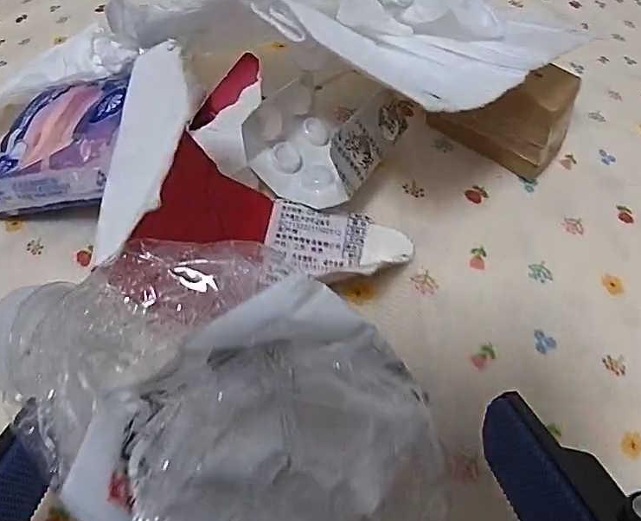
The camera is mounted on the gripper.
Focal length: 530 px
Compute the depth of the spot at pixel x=382, y=204 in camera coordinates. I need it in cm. Roughly is fine. Don't use digits.
sixteen centimetres
Give the depth of the spot at pixel x=201, y=498 relative to the camera. I need it in cm. Roughly is fine. Don't use digits.
eight centimetres
Determine the distance from the spot at pixel x=484, y=56 to the spot at pixel x=179, y=291. I need it in cm. Roughly is fine. Don't use digits.
ten centimetres
Need depth of the spot at pixel x=325, y=110 from the camera. I need it in cm. Roughly is fine. Don't use digits.
sixteen centimetres
Quick one: the spot at pixel x=373, y=391 nearer the lens than the spot at pixel x=484, y=56? Yes or no?
yes
